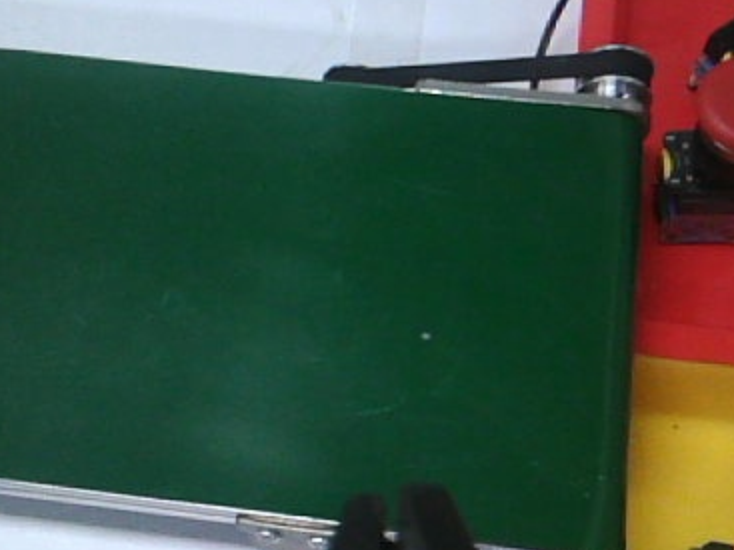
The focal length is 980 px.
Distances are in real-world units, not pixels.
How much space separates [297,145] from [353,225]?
0.116 ft

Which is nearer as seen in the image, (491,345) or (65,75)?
(491,345)

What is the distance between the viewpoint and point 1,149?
335 millimetres

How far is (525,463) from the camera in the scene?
0.928 ft

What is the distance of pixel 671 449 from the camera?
1.151ft

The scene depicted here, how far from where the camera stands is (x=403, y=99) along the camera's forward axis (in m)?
0.335

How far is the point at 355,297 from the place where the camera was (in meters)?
0.307

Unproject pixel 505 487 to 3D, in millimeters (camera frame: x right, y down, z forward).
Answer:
(40, 61, 280)

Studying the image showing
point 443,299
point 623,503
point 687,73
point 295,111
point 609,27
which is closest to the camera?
point 623,503

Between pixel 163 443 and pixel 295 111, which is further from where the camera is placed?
pixel 295 111

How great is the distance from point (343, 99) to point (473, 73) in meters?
0.048

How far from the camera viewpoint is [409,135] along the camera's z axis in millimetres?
329

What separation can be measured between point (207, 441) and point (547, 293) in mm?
113

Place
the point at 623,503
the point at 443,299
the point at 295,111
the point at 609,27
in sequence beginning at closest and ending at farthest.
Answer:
the point at 623,503
the point at 443,299
the point at 295,111
the point at 609,27

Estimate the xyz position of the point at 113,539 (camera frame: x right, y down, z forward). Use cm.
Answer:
(-9.0, 9.4, 35.1)

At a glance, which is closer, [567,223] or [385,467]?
[385,467]

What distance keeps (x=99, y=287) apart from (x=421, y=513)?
0.227 meters

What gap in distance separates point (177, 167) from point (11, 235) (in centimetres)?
5.7

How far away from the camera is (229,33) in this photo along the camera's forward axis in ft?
1.439

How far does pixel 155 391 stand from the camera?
0.297 meters

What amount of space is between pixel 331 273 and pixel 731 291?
0.163 metres

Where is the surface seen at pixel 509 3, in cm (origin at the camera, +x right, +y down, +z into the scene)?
(6.3, -12.0, 43.9)

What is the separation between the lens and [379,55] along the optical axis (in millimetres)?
431
